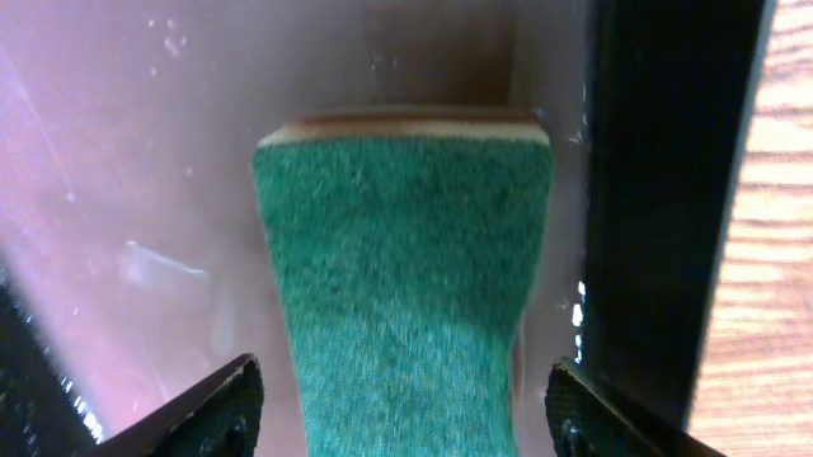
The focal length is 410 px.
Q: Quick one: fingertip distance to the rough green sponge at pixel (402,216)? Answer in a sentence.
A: The straight-line distance between the gripper tips and the rough green sponge at pixel (402,216) is 4.2 centimetres.
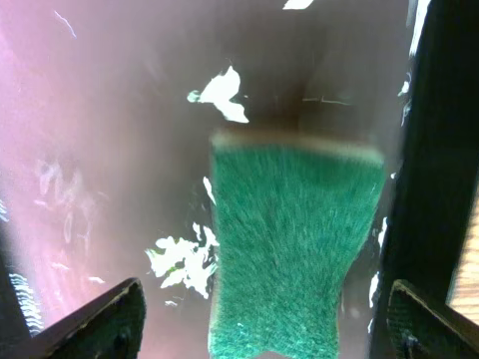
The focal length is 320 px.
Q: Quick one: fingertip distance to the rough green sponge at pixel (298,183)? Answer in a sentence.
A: The straight-line distance between the gripper tips and the rough green sponge at pixel (298,183) is 3.5 centimetres.
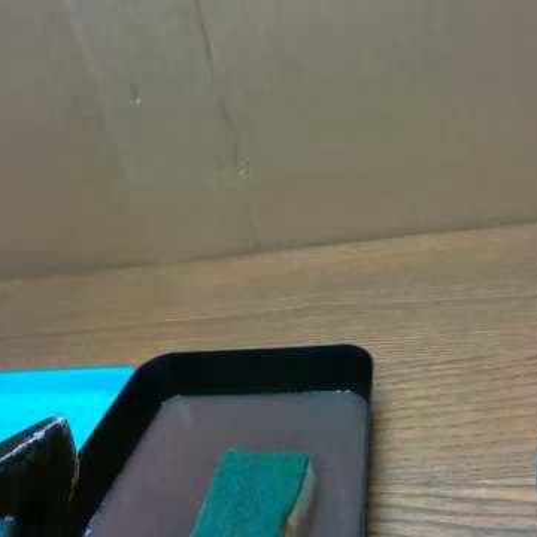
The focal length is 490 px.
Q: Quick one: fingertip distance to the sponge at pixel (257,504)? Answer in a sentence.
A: The straight-line distance between the gripper tips and the sponge at pixel (257,504) is 19.4 centimetres.
